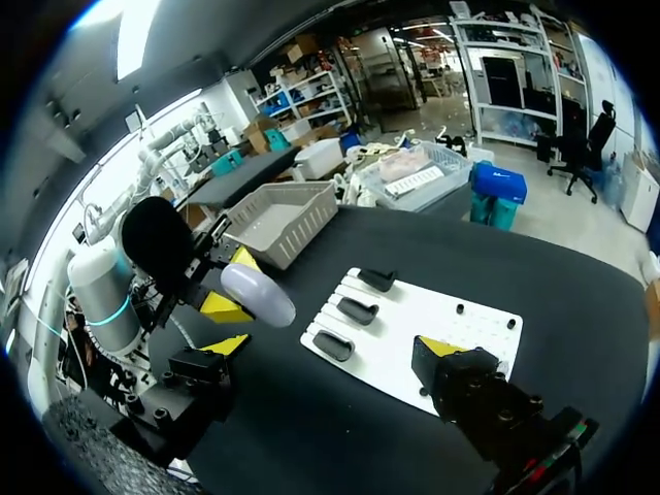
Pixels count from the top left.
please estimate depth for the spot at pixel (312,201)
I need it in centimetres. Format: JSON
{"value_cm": 46.4}
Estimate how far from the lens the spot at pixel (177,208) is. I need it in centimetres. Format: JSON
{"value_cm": 233.0}
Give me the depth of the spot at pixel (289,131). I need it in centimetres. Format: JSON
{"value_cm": 254.3}
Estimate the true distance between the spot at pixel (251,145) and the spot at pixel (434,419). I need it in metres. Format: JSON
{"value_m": 4.019}
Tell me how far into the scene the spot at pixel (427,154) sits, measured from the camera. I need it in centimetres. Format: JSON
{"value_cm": 77.1}
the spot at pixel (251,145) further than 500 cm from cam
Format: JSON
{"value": false}
